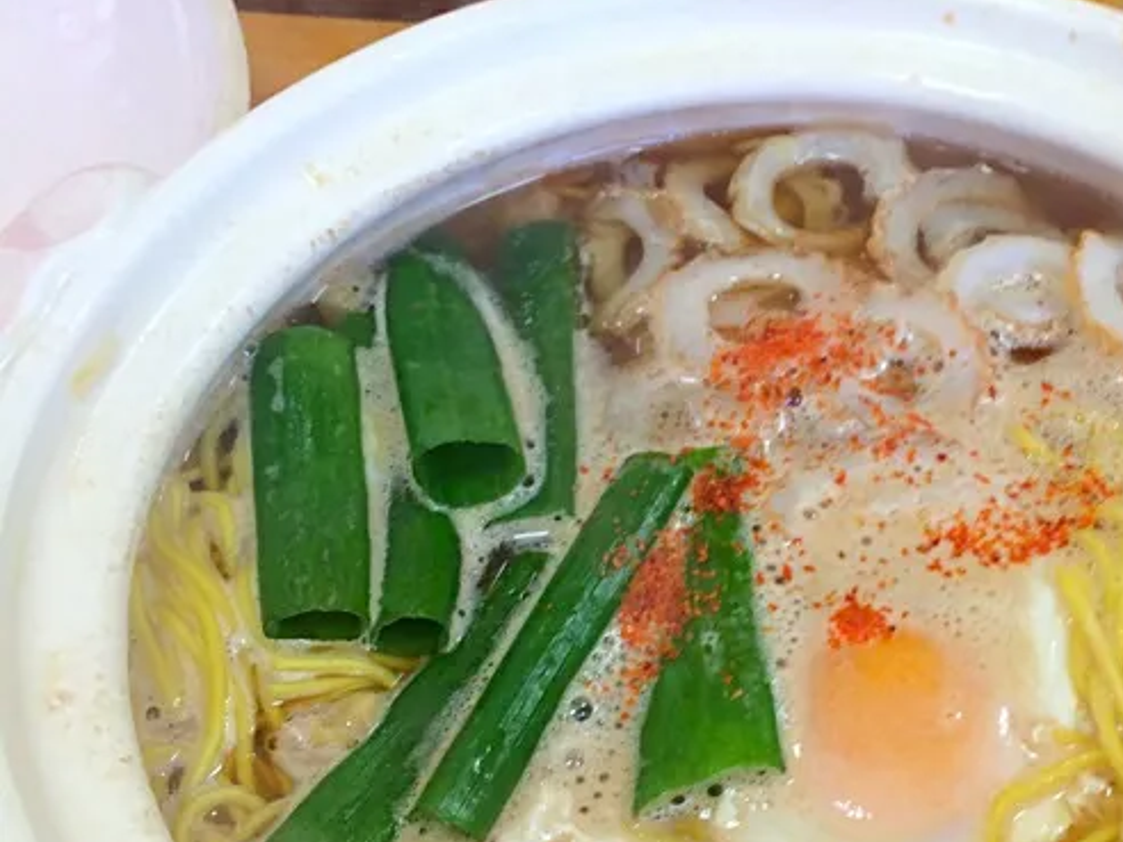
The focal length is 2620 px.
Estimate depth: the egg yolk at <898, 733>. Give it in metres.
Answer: 0.370 m.
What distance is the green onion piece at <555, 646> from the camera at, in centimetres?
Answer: 36.5 cm.
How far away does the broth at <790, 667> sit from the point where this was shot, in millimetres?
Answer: 377 mm.
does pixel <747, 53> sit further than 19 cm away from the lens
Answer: Yes.
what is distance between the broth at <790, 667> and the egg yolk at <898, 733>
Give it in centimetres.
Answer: 1.9 cm.
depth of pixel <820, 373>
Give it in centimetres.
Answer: 40.3 cm.
